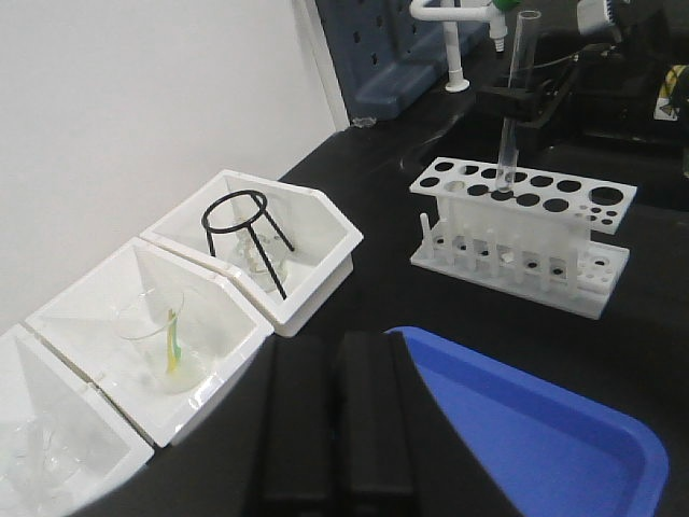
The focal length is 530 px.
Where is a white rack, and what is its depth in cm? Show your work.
Location: (520, 242)
Endpoints: (506, 292), (528, 169)
Span in the image = √((528 − 506)² + (292 − 169)²) = 125 px
True span ≈ 13.7 cm
Distance from the camera = focal length × true span / span in the image = 530 × 13.7 / 125 = 58.1 cm
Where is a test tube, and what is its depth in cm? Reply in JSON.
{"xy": [528, 18], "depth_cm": 44.9}
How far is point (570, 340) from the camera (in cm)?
52.5
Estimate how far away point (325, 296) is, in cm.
64.6
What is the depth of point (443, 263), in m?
0.64
